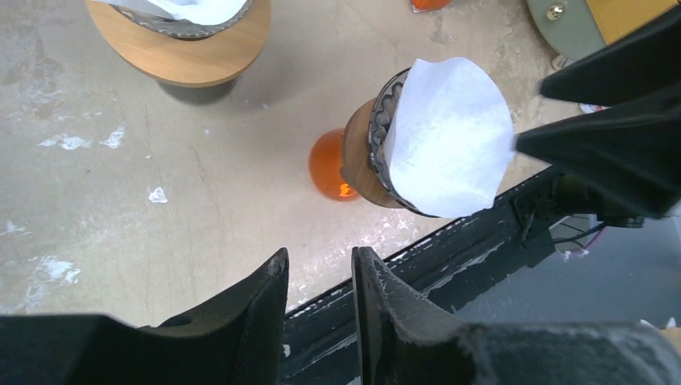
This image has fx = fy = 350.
Which is closer: the point at (646,124), the point at (161,241)?
the point at (646,124)
Now determine: the point at (625,90) or the point at (198,215), which is farther from the camera?
the point at (198,215)
Camera-to-point at (462,175) range? Roughly is fine.
22 centimetres
